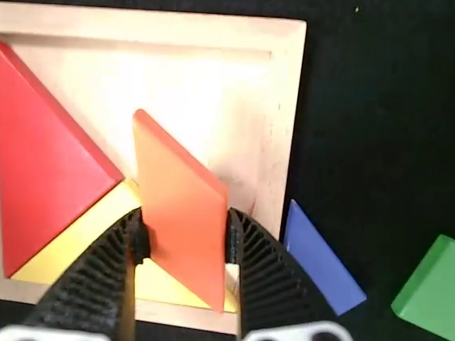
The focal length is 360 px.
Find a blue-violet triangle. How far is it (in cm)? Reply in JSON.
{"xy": [318, 258], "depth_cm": 14.5}
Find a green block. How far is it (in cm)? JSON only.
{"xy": [435, 296], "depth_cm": 13.9}
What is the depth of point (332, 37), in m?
0.13
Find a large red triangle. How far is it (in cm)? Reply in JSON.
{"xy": [40, 170], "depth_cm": 14.7}
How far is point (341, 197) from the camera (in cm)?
14.3
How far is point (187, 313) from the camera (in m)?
0.15
